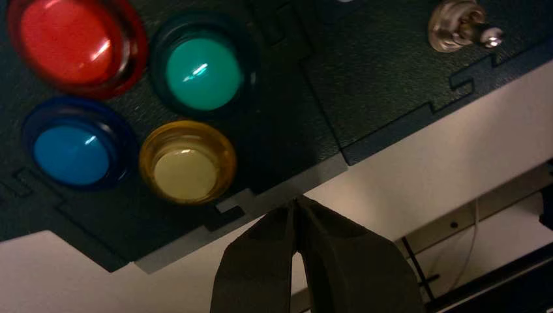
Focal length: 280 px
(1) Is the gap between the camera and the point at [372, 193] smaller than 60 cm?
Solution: Yes.
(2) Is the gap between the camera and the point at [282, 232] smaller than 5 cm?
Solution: No.
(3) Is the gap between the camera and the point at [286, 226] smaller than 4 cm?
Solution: No.
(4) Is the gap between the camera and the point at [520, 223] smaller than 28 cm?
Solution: No.
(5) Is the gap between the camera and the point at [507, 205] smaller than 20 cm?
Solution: No.
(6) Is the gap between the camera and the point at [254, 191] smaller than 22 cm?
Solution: Yes.
